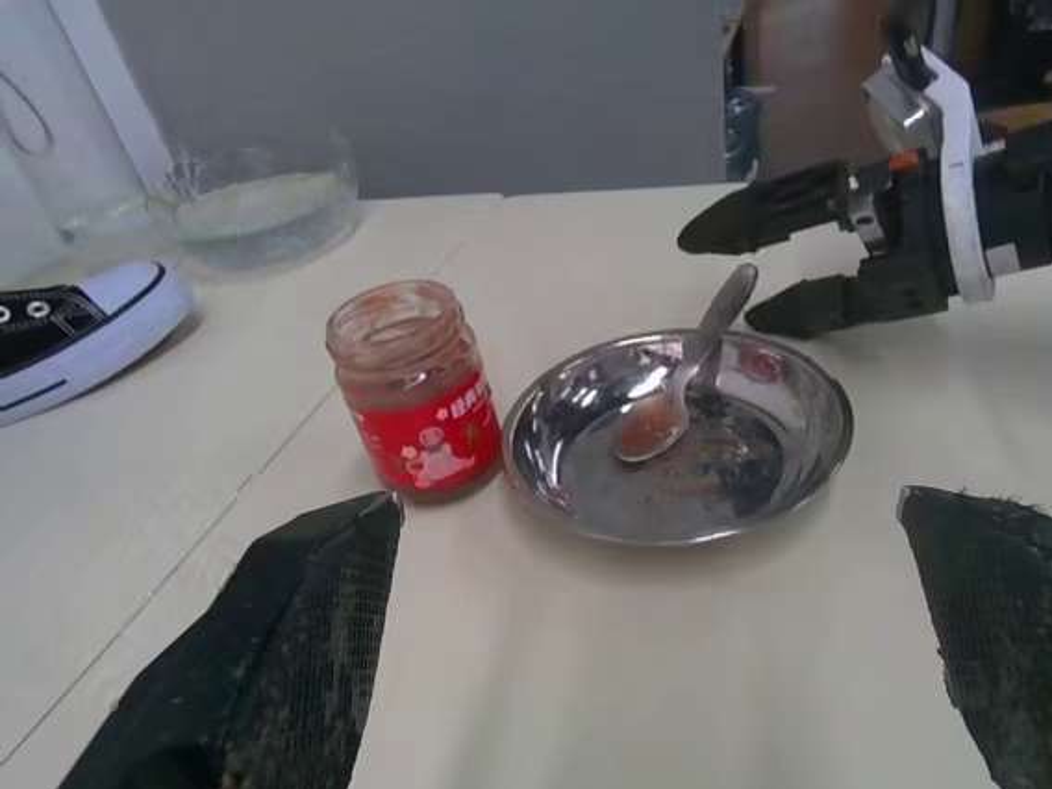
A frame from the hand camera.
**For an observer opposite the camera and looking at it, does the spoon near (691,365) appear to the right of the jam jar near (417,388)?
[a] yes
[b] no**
[b]

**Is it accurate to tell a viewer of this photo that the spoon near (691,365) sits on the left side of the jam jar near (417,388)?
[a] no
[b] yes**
[a]

